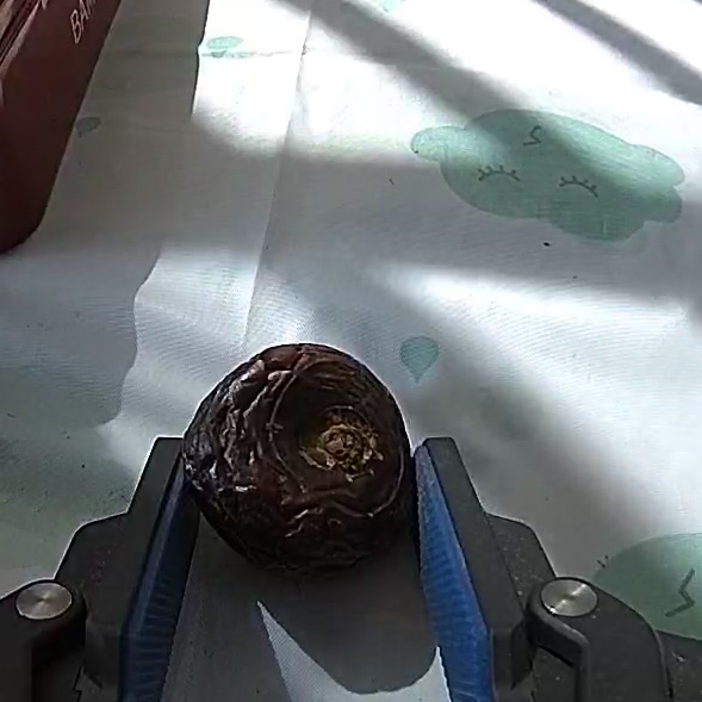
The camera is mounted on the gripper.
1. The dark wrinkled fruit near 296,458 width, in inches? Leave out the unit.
1.4
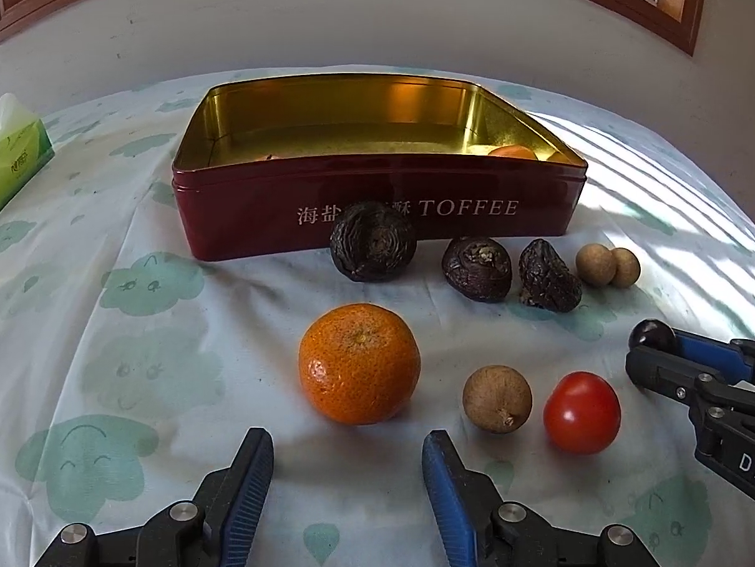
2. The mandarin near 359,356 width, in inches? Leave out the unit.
1.6
